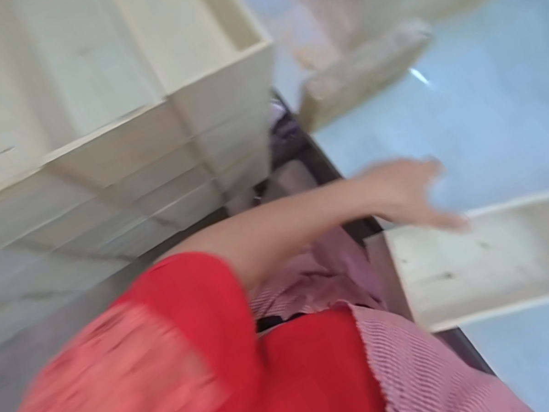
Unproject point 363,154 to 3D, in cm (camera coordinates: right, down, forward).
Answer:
(16.0, -9.4, 54.3)

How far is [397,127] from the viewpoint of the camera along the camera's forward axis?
519mm

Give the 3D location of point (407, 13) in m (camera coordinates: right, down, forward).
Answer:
(0.244, -0.354, 0.552)

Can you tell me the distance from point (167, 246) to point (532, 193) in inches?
28.79

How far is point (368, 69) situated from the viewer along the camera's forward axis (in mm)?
429

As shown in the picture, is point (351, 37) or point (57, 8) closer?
point (57, 8)

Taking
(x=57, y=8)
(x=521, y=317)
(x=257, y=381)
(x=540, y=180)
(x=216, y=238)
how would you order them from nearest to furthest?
(x=257, y=381), (x=216, y=238), (x=57, y=8), (x=521, y=317), (x=540, y=180)

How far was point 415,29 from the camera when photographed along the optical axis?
0.442 m

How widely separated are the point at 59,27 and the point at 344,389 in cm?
50.9

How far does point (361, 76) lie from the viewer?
0.424 meters

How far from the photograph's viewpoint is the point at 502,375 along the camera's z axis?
42.6 cm

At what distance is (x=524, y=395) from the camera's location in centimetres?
42.4

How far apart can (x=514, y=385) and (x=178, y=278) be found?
1.602ft

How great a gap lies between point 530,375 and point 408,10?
61.1 cm

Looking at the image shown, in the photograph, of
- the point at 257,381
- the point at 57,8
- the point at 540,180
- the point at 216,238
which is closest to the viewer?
the point at 257,381

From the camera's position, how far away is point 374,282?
0.577m

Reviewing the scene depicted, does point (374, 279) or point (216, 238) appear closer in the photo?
point (216, 238)

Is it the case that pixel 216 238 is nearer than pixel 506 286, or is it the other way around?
pixel 216 238

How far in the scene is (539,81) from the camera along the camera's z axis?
0.525 metres

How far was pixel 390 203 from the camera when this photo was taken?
31.3 centimetres

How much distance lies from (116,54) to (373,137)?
425mm

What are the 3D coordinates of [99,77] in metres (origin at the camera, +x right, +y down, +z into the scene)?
(-0.244, -0.179, 0.410)

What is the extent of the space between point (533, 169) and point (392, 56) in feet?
0.969
